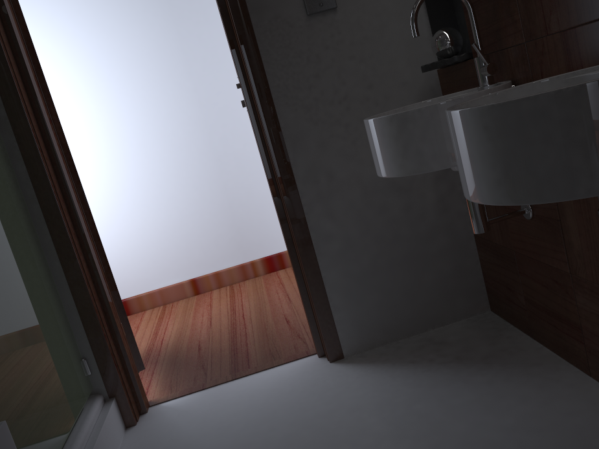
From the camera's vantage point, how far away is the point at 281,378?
7.14ft

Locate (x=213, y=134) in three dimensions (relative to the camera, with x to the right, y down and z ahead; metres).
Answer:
(-0.53, -0.56, 3.56)

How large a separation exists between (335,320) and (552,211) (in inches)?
36.0

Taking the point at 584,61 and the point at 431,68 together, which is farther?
the point at 431,68

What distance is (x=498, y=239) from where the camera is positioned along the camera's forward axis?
77.6 inches

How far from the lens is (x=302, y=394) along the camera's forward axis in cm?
201

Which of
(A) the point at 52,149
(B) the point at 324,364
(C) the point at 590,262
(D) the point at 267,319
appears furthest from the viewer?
(D) the point at 267,319

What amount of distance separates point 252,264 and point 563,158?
9.68 feet

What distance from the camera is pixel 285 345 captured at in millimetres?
2471

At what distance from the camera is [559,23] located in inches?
51.0

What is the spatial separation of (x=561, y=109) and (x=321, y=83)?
1.29 metres

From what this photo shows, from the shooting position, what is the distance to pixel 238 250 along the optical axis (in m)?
3.69

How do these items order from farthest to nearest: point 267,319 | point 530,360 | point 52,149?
point 267,319 → point 52,149 → point 530,360

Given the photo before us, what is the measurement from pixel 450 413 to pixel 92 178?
8.67 ft

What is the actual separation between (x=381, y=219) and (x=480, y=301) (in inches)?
20.5

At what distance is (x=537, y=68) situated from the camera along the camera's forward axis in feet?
4.71

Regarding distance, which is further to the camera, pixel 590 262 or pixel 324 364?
pixel 324 364

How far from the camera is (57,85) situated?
340 cm

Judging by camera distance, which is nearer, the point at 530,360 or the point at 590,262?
the point at 590,262

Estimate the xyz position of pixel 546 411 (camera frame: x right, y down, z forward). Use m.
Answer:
(0.66, 0.50, 1.54)

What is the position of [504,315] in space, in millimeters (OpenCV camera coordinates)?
(760, 337, 2118)

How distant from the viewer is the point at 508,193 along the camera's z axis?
92 centimetres

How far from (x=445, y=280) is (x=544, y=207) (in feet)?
2.19
